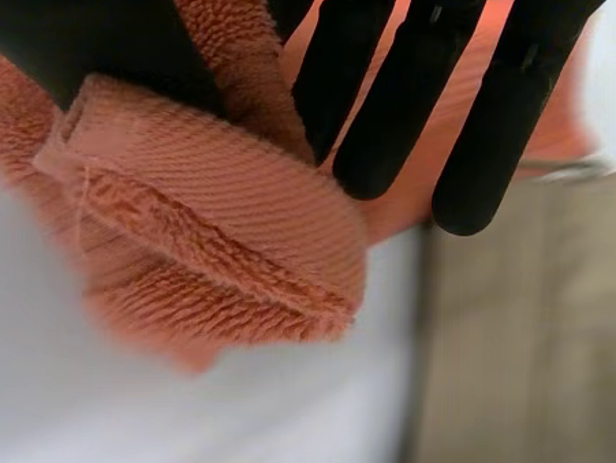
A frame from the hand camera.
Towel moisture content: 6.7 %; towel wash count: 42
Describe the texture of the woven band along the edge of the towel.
Fine diagonal ribbing
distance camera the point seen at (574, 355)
16.7 cm.
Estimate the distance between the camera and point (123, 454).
17.2 cm.
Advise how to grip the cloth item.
Pinch a folded edge firmly between the fingers.
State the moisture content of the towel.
6.7 %
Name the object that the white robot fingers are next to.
The fingers are black, not white; they're next to a towel.
